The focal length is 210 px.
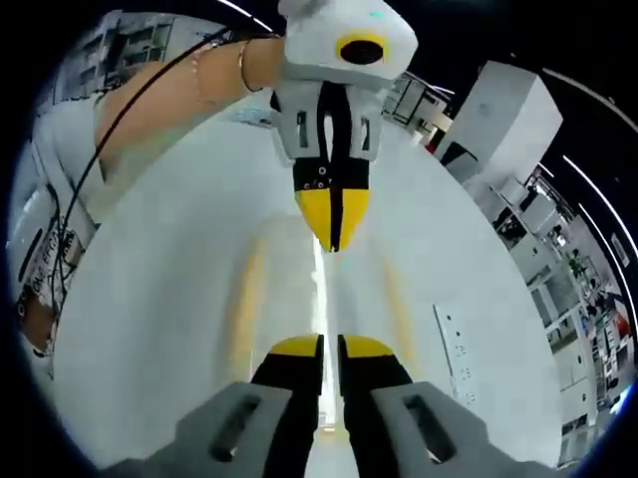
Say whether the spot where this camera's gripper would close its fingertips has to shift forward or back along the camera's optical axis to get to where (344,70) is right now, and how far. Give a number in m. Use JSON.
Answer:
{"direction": "back", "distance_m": 0.026}

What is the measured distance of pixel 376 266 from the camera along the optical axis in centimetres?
32.0

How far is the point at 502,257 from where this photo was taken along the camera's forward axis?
573 mm

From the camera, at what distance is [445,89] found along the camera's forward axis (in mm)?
3870

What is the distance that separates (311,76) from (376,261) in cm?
27.5

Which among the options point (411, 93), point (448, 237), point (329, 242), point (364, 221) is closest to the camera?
point (329, 242)

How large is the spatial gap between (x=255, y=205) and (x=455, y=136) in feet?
11.168

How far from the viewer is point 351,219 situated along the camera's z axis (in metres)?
0.145

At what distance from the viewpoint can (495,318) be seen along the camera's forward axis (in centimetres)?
33.8

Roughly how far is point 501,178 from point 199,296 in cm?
325.9

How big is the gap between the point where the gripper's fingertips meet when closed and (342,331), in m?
0.113

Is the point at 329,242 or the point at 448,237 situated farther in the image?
the point at 448,237

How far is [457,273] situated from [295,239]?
340 millimetres

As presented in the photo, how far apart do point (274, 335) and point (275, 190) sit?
0.253m

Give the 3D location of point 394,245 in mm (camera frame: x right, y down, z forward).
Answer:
(119, 6, 372)

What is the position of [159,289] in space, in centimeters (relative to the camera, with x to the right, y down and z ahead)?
(-19.3, 5.3, 17.7)

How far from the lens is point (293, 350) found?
88 mm

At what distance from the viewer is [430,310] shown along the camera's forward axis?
0.967 feet

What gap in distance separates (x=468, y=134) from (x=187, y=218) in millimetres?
3354

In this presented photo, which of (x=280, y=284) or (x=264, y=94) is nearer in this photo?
(x=280, y=284)

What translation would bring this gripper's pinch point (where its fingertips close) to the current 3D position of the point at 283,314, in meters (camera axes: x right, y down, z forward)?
(-0.062, 0.024, 0.093)

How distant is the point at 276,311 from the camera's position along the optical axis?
0.219 meters

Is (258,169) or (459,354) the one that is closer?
(459,354)

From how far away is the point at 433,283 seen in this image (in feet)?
1.115

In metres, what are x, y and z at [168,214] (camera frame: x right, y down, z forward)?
(-0.238, -0.041, 0.244)

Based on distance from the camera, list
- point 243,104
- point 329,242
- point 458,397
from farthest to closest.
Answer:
point 243,104
point 458,397
point 329,242

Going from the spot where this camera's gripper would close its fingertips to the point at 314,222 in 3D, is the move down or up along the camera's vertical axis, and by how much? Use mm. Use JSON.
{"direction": "up", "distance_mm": 68}
